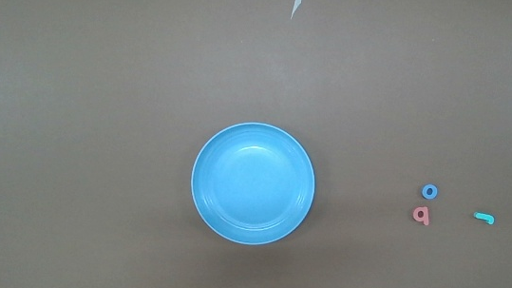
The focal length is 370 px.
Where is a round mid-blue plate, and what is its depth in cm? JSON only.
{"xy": [254, 172], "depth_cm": 60.9}
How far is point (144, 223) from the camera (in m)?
0.620
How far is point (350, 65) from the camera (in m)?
0.598
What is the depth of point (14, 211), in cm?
61.7
